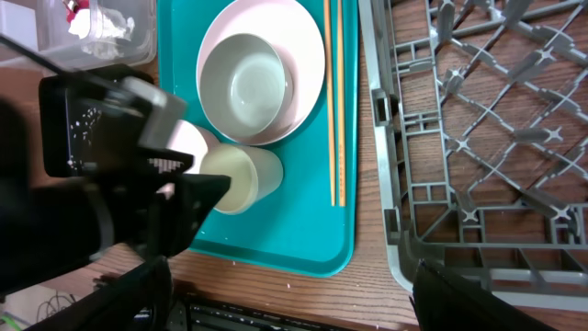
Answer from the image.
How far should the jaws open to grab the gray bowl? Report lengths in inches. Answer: 4.6 in.
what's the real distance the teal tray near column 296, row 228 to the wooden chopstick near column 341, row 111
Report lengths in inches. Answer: 6.2 in.
